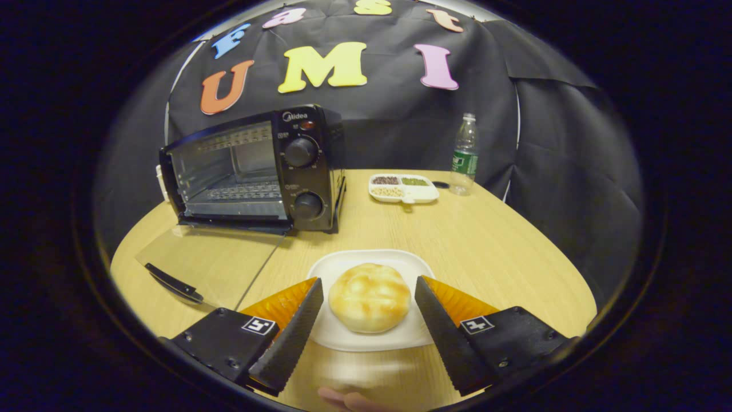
What's the z-distance of the round golden bun at [370, 296] from the camera (mm)? Leave out the unit. Answer: 125
Camera distance of the light wooden table at [486, 246] (mm)? Leave out the unit. Answer: 239
I need to know which is nearer the camera, pixel [409, 199] or pixel [298, 311]. Answer: pixel [298, 311]
Pick the farther one: pixel [439, 335] or pixel [301, 294]. Answer: pixel [301, 294]
